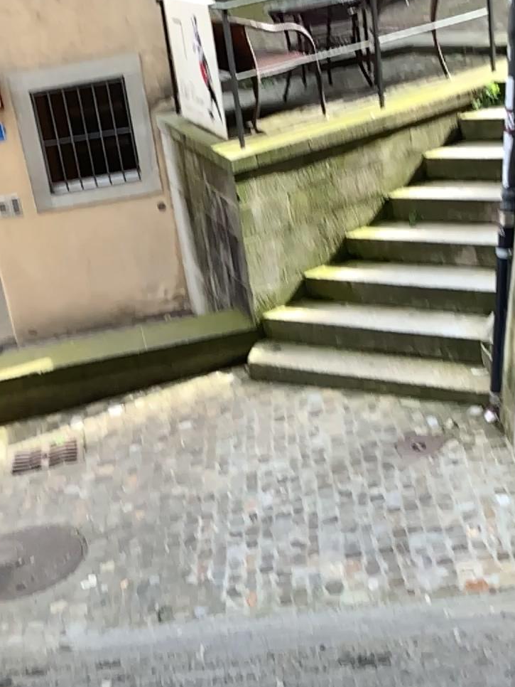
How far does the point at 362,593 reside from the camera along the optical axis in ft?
14.8

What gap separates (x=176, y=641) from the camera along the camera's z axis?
12.0 feet

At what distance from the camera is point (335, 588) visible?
4568 millimetres

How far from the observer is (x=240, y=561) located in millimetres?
4906
